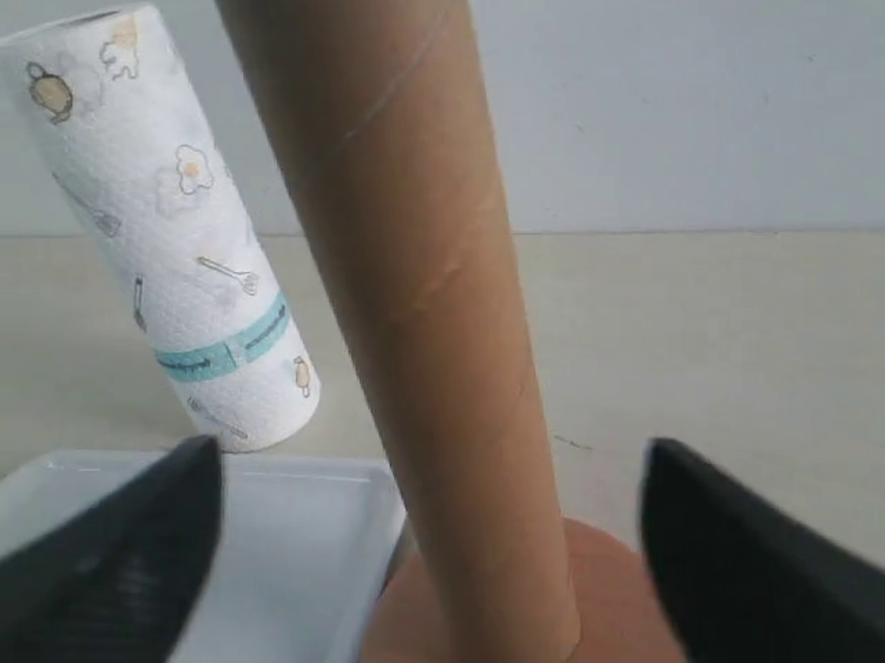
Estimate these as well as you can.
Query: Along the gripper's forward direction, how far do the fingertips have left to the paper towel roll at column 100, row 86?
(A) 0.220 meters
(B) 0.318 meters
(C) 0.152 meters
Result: A
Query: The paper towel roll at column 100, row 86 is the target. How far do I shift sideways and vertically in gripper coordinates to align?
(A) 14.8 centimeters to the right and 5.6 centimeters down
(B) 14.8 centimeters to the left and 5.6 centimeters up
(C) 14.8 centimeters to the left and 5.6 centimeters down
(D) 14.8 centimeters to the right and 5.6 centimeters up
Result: B
